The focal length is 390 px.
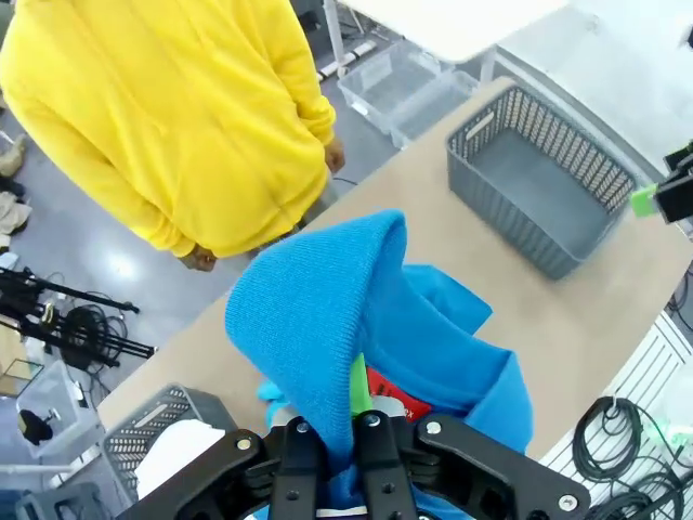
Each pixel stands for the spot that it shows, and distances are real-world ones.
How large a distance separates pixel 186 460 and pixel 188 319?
1.30m

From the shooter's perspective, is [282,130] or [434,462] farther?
[282,130]

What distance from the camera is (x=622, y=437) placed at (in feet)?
2.03

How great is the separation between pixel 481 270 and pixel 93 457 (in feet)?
6.52

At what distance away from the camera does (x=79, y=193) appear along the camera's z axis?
2157mm

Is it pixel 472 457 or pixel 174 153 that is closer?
pixel 472 457

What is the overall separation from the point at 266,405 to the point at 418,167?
0.53 meters

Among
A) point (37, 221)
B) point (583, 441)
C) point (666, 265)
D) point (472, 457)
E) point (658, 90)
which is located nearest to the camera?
point (472, 457)

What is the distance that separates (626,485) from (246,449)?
34.97 inches

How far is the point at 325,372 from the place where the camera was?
96 millimetres

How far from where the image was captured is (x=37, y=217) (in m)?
2.20

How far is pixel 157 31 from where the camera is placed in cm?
46.4

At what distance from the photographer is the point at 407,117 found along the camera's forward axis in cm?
176.2

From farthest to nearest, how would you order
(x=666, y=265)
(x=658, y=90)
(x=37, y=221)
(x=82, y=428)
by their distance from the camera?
(x=37, y=221) > (x=82, y=428) > (x=658, y=90) > (x=666, y=265)

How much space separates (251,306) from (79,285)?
2.35m

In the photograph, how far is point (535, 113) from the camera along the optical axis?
648 mm

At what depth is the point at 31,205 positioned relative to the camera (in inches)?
89.12

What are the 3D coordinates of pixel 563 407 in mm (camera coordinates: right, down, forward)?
(363, 242, 553)

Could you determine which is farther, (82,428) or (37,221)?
(37,221)

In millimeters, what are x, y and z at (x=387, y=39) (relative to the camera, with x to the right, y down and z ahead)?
(246, -1345, 2092)

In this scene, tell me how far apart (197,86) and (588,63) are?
1.79 metres

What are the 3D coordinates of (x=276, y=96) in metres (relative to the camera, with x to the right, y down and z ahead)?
(-0.133, -0.316, 0.694)

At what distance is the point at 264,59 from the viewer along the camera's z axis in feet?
2.10
